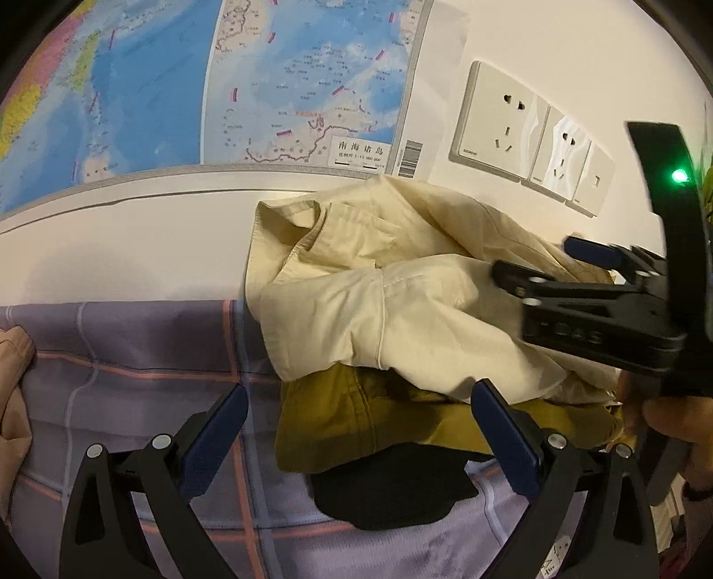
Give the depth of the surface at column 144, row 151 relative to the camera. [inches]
4.9
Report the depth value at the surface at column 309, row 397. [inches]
5.1
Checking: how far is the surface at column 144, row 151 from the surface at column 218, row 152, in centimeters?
5.5
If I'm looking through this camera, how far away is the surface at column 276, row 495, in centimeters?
12.8
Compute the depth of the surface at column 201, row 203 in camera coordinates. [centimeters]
16.2
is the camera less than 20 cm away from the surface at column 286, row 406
Yes
